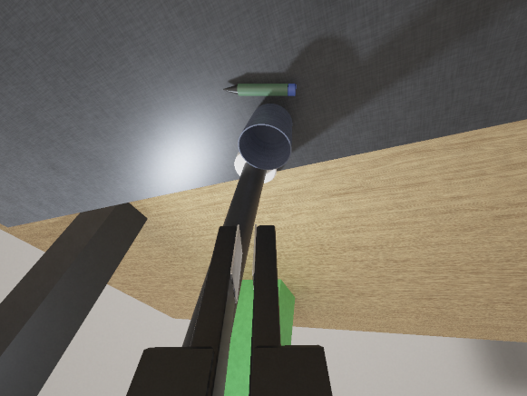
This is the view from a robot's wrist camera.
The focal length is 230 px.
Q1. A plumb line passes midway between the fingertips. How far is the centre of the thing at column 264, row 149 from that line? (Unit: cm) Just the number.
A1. 13.8

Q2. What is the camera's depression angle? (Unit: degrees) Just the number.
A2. 41

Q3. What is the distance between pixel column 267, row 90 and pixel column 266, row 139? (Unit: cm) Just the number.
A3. 9.6

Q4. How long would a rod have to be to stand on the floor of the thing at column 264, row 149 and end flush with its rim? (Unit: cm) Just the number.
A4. 7.0

